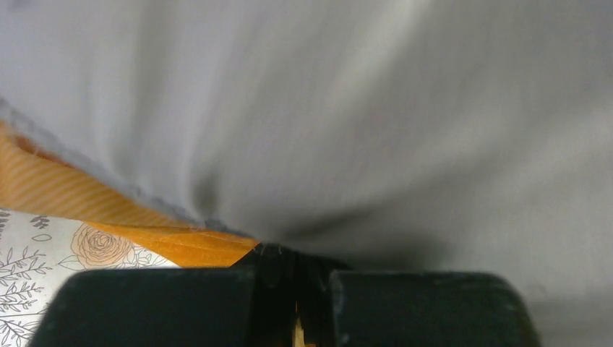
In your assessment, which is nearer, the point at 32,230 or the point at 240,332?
the point at 240,332

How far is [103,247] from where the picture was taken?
22.3 cm

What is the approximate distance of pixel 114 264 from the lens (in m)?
0.229

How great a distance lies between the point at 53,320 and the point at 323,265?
0.057 meters

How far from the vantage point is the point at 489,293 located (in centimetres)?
3.2

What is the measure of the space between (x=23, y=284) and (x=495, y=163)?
0.865 ft

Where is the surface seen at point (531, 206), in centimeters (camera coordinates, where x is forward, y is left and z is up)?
(8.6, -6.2, -0.8)

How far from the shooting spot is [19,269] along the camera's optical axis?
190mm

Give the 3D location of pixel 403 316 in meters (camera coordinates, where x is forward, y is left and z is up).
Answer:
(0.030, -0.009, -0.014)

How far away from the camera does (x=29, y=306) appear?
196mm

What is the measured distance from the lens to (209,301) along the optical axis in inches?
1.22

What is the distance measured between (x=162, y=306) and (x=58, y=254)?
0.764ft

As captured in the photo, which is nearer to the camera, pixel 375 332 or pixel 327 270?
pixel 375 332

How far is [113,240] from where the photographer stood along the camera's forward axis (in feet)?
0.744

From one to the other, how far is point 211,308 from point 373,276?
1.7 cm

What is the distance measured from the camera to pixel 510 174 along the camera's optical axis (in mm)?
87

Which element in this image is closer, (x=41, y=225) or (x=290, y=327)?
(x=290, y=327)
